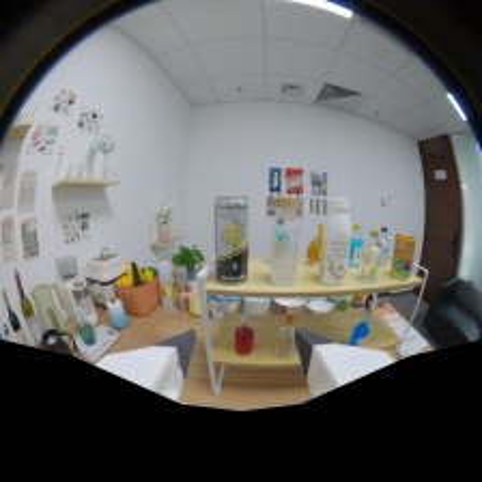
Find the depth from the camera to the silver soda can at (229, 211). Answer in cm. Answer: About 28.1 centimeters.
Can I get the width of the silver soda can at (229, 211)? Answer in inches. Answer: About 1.9 inches.
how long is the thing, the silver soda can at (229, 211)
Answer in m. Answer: About 0.137 meters.
